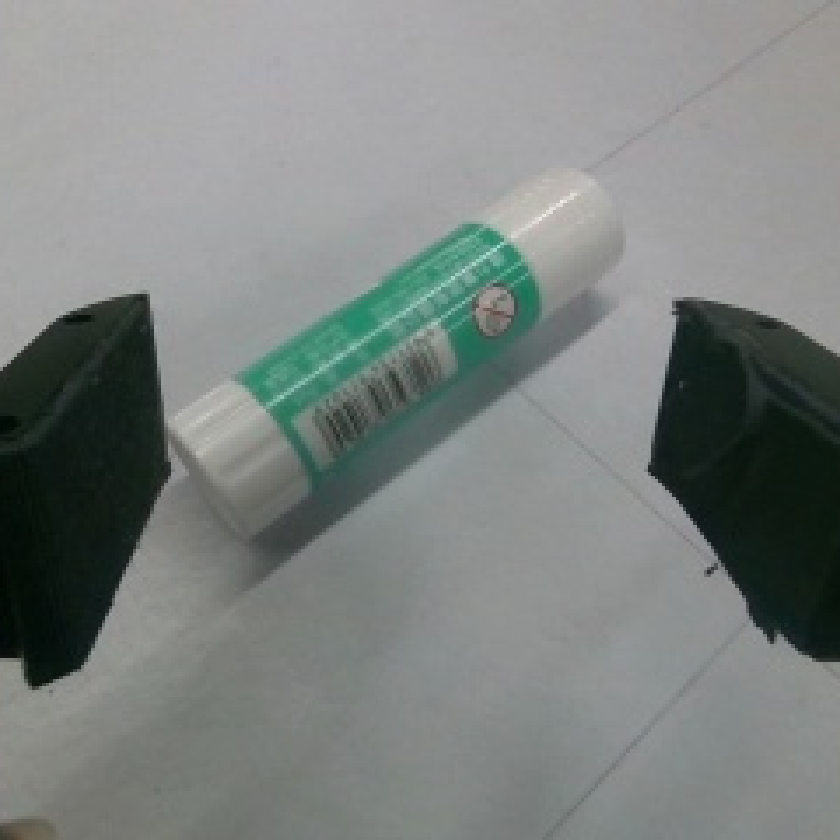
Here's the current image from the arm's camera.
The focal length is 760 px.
How much jaw opening does the glue stick at pixel column 285, row 421 require?
around 2.2cm
I need the width of the green label at pixel column 407, row 337.
around 2.2cm
